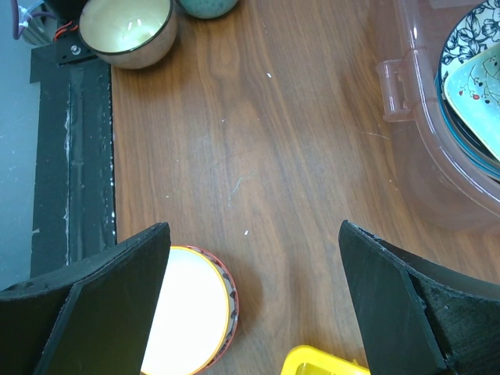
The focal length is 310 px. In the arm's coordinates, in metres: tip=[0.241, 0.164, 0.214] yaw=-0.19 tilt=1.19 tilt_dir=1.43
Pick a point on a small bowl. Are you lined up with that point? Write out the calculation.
Small bowl: at (130, 33)
Going straight down, the gripper lands at: (279, 263)
Error right in the image ≈ -0.206 m
Error up in the image ≈ 0.326 m
Image right, in the arm's axes = (cos(yaw), sin(yaw)) = (cos(-0.19), sin(-0.19)) = (0.982, -0.189)
Image up, in the arm's axes = (-sin(yaw), cos(yaw)) = (0.189, 0.982)
Move = error right × image right + error up × image up = -0.206 × (0.982, -0.189) + 0.326 × (0.189, 0.982) = (-0.141, 0.359) m
New position = tip + move = (0.241, 0.164) + (-0.141, 0.359) = (0.100, 0.523) m
Length of the move = √((-0.141)² + 0.359²) = 0.386 m
Lined up (within 0.02 m)? 0.386 ≥ 0.02, so no
